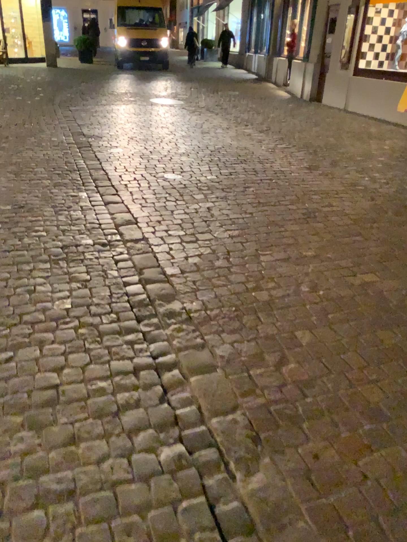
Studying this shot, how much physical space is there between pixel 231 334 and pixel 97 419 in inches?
30.9

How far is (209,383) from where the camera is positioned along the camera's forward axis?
187cm

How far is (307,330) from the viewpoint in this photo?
2236 millimetres

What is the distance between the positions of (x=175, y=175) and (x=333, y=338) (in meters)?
2.86

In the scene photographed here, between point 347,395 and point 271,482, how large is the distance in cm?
55

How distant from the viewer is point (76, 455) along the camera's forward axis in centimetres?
150

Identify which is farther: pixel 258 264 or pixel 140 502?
pixel 258 264

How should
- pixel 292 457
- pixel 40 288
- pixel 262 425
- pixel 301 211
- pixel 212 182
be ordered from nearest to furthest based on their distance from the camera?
pixel 292 457 < pixel 262 425 < pixel 40 288 < pixel 301 211 < pixel 212 182

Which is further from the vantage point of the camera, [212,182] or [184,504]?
[212,182]

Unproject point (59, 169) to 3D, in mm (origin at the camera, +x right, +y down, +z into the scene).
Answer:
(-1459, -975, 4566)

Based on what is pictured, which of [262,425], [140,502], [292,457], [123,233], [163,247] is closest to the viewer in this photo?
[140,502]

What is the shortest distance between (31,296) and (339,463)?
169 cm

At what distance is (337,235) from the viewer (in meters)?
3.36

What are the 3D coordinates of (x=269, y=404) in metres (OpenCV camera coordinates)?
(0.26, 0.55, 1.77)

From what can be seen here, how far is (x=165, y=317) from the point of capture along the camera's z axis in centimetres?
230

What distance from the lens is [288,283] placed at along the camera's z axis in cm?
264

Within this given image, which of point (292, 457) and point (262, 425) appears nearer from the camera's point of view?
point (292, 457)

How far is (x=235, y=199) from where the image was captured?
158 inches

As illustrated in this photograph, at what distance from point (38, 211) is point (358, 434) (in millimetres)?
2832

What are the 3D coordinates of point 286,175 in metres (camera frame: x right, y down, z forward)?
(0.89, -0.95, 4.78)

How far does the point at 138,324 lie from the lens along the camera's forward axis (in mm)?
2232

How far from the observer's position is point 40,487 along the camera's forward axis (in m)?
1.38

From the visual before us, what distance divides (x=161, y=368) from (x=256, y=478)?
2.11ft
